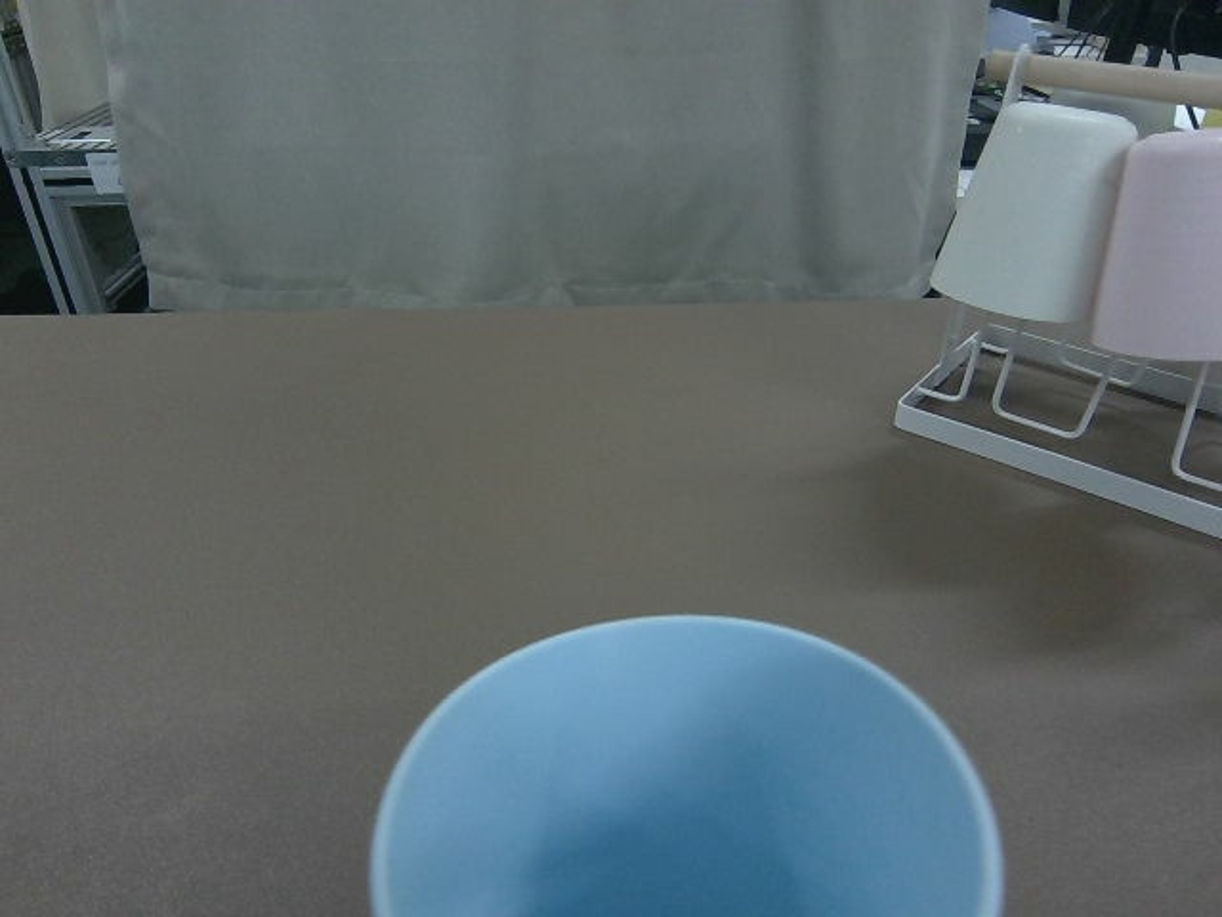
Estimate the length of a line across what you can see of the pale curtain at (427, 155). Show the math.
Actual size ≈ 104.2 cm
Endpoints: (117, 155), (959, 155)
Apparent size = 959 - 117 = 842 px
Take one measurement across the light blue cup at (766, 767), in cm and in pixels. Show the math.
Actual size ≈ 9.0 cm
Endpoints: (396, 767), (972, 767)
Apparent size = 972 - 396 = 576 px
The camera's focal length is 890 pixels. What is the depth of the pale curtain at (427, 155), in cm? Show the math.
Distance = focal length * actual size / apparent size = 890 * 104.2 / 842 = 110.1 cm
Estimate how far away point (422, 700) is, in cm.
31.4
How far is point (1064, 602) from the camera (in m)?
0.356
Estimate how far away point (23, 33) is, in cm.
115.7
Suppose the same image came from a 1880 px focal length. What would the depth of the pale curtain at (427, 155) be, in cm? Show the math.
Distance = focal length * actual size / apparent size = 1880 * 104.2 / 842 = 232.7 cm
